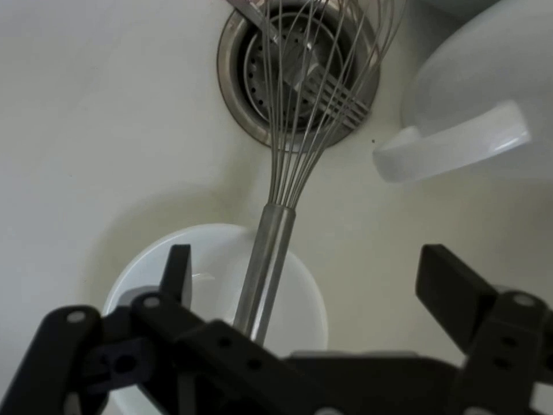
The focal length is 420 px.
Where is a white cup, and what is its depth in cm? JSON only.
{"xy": [499, 95], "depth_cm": 17.5}
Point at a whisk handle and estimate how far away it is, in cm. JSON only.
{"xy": [279, 217], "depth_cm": 22.8}
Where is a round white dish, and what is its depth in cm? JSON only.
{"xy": [220, 241], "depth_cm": 24.8}
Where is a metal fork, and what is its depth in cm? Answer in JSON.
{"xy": [307, 84], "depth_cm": 27.6}
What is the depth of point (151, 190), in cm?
26.6
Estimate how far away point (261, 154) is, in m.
0.274
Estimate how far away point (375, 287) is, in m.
0.290
